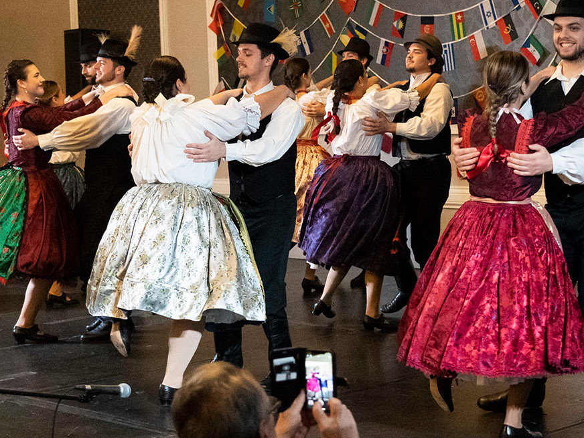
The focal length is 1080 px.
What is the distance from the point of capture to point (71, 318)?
5.88m

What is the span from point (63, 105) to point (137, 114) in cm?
136

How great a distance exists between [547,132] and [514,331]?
60 centimetres

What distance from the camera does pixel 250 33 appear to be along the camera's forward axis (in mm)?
3950

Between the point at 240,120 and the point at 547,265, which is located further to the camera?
the point at 240,120

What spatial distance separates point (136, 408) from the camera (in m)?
3.93

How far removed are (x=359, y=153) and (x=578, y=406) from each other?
1.97 meters

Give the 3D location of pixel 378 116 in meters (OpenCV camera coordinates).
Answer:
(0.41, -0.49, 5.18)

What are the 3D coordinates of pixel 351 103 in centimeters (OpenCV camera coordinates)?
(30, -57, 533)

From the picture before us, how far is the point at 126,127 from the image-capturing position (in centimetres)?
507

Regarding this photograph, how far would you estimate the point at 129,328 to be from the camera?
5123 millimetres

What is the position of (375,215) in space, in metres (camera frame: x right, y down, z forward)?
(0.40, -0.01, 5.22)

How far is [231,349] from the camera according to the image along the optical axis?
4.02 m

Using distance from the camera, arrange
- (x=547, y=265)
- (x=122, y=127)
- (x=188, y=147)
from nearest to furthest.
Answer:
(x=547, y=265) < (x=188, y=147) < (x=122, y=127)

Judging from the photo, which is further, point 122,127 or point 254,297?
point 122,127

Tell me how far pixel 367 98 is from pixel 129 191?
1603 mm

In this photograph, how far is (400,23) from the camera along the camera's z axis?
7.27 meters

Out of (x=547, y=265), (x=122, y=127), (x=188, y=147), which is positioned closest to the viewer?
(x=547, y=265)

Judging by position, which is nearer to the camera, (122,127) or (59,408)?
(59,408)

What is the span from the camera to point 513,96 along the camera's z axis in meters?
3.24

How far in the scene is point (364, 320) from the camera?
5.25 m

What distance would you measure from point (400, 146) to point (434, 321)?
2.29 meters

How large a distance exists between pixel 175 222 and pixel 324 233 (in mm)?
1593
